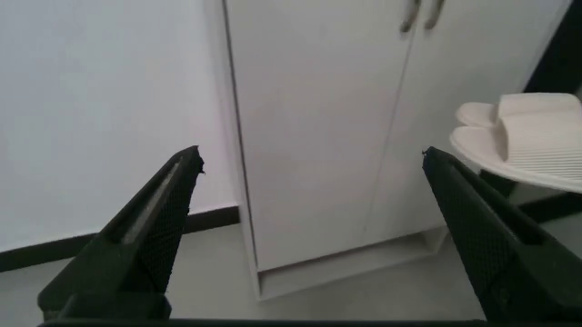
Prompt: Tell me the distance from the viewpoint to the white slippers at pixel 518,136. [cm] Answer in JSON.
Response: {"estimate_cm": 29.6}

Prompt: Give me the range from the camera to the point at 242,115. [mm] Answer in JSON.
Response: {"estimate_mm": 432}

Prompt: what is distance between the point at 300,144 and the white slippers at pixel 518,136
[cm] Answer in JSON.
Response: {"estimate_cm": 29.9}

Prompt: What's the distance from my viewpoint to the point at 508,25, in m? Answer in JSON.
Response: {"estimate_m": 0.498}

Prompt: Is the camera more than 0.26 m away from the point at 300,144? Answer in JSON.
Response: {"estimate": true}

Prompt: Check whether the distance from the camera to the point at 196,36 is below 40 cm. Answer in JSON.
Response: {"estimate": false}

